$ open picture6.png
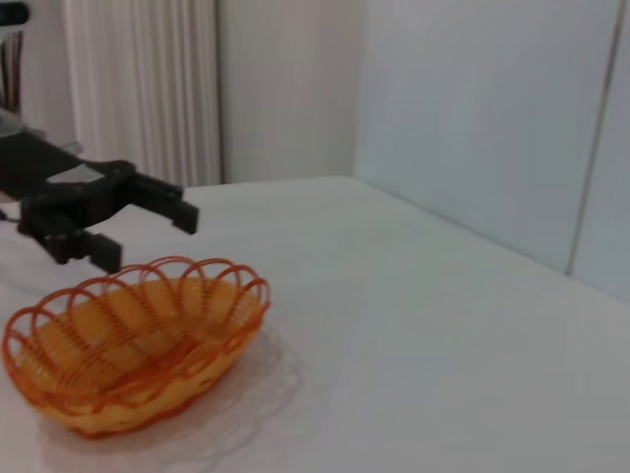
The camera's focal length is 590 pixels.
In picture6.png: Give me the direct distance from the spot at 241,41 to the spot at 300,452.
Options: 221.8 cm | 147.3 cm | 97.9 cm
147.3 cm
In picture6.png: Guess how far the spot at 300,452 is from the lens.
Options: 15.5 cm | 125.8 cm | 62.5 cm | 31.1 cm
31.1 cm
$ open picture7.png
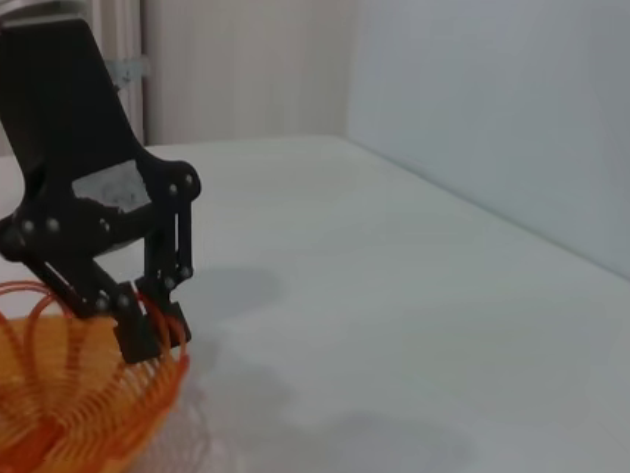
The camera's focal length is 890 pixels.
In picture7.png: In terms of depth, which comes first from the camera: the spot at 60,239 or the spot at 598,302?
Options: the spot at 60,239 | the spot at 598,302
the spot at 60,239
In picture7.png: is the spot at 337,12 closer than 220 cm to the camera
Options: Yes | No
Yes
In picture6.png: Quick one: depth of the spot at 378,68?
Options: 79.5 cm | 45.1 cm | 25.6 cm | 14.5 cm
79.5 cm
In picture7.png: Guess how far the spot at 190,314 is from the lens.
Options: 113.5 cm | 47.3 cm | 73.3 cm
47.3 cm
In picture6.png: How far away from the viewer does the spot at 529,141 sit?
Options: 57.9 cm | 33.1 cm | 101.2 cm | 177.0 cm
57.9 cm
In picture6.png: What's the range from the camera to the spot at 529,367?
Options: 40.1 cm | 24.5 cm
40.1 cm
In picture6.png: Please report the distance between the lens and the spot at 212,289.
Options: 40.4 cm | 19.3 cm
40.4 cm
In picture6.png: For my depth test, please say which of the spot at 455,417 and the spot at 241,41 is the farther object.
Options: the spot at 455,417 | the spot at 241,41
the spot at 241,41
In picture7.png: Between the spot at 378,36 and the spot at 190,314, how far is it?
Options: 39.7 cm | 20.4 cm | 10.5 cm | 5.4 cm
39.7 cm
